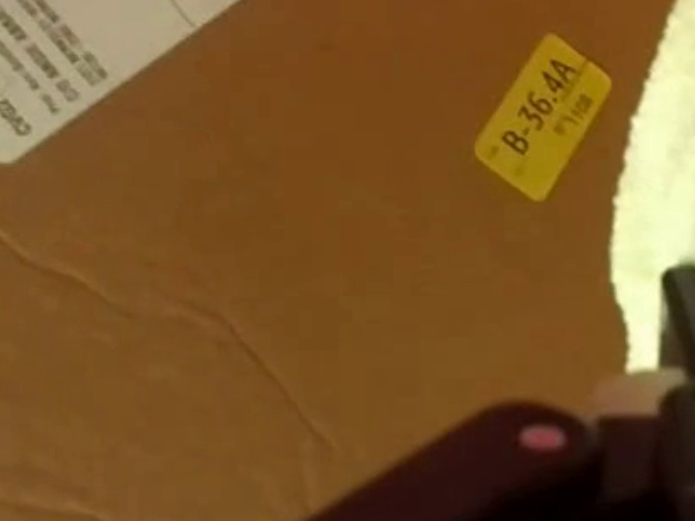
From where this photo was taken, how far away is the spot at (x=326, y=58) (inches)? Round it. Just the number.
14
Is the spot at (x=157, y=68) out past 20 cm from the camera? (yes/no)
Yes.
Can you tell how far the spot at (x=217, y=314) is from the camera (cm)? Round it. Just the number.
33
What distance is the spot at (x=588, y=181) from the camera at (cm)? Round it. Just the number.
36
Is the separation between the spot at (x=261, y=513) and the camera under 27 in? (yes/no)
Yes.
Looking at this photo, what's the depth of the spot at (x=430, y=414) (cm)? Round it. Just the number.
34
